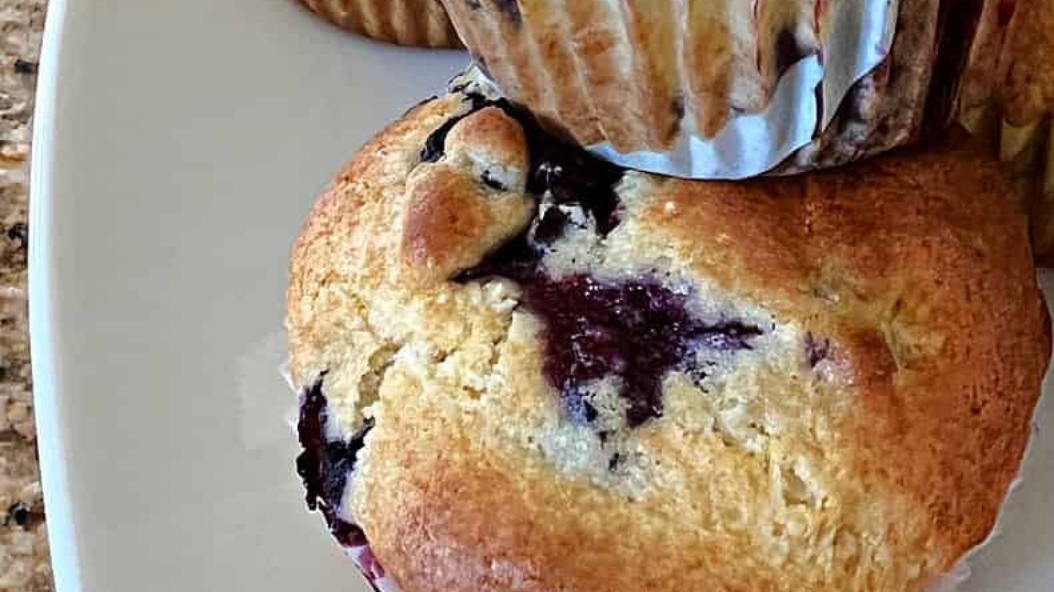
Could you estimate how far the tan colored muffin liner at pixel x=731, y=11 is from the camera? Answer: ~0.238 m
